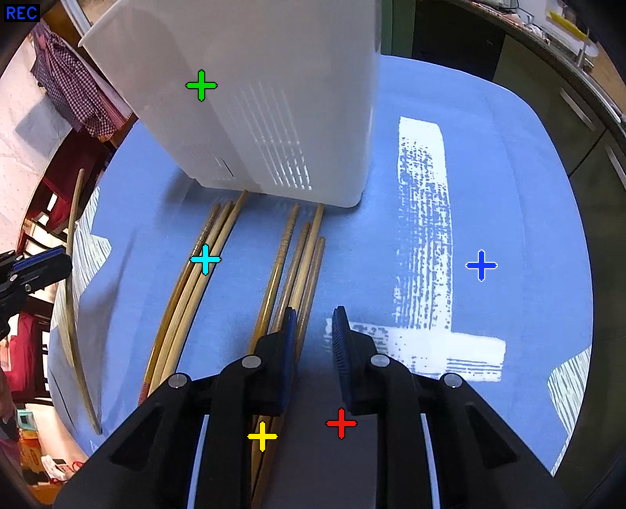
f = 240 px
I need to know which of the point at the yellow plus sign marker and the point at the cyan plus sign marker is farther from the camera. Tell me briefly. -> My answer is the point at the cyan plus sign marker.
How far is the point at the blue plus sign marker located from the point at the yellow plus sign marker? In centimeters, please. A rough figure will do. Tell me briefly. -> Best guess: 17 centimeters.
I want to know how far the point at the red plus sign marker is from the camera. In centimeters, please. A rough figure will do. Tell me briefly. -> Close to 11 centimeters.
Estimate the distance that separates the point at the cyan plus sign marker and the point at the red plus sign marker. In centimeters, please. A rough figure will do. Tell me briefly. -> They're about 14 centimeters apart.
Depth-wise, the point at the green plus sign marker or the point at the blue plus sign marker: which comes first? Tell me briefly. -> The point at the green plus sign marker sits closer.
